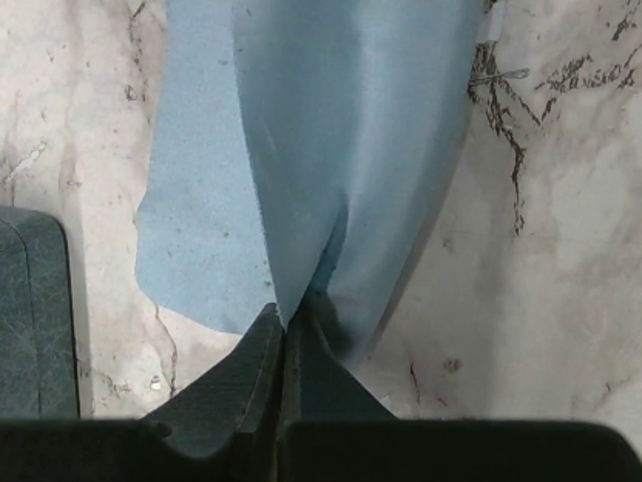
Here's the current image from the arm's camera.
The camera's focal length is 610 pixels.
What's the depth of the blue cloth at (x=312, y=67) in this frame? 13.2 centimeters.
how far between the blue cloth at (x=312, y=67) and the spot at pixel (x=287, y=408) 7.6 centimeters.
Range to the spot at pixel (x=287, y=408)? 8.6 centimeters.
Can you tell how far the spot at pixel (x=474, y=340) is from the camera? 14.0 centimeters.
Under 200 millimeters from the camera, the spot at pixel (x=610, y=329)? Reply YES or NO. YES.
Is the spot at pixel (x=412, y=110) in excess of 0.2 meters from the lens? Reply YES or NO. NO.
